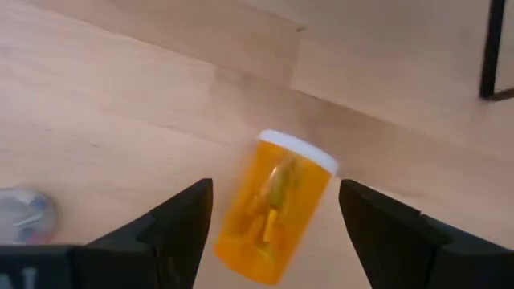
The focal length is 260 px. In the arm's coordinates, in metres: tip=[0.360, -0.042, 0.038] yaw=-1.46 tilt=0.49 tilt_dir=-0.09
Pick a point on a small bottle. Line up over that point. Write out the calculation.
Small bottle: pixel (291, 171)
Where the gripper would land: (272, 187)
Offset right in the picture ≈ 0.010 m
Offset up in the picture ≈ 0.008 m
Picture right, in the arm's axes = (cos(yaw), sin(yaw)) = (cos(-1.46), sin(-1.46)) = (0.111, -0.994)
Picture up, in the arm's axes = (-sin(yaw), cos(yaw)) = (0.994, 0.111)
Move = offset right × picture right + offset up × picture up = 0.010 × (0.111, -0.994) + 0.008 × (0.994, 0.111) = (0.009, -0.009) m
Target = tip + move = (0.360, -0.042) + (0.009, -0.009) = (0.369, -0.051) m
Length of the move = √(0.009² + (-0.009)²) = 0.013 m
Lined up before the move (within 0.02 m)? 0.013 < 0.02, so yes
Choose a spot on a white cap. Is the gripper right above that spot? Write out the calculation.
White cap: pixel (274, 136)
Where the gripper would land: (272, 187)
Offset right in the picture ≈ 0.004 m
Offset up in the picture ≈ 0.029 m
Picture right, in the arm's axes = (cos(yaw), sin(yaw)) = (cos(-1.46), sin(-1.46)) = (0.111, -0.994)
Picture up, in the arm's axes = (-sin(yaw), cos(yaw)) = (0.994, 0.111)
Move = offset right × picture right + offset up × picture up = 0.004 × (0.111, -0.994) + 0.029 × (0.994, 0.111) = (0.029, -0.001) m
Target = tip + move = (0.360, -0.042) + (0.029, -0.001) = (0.389, -0.043) m
Length of the move = √(0.029² + (-0.001)²) = 0.029 m
Lined up (within 0.02 m)? 0.029 ≥ 0.02, so no
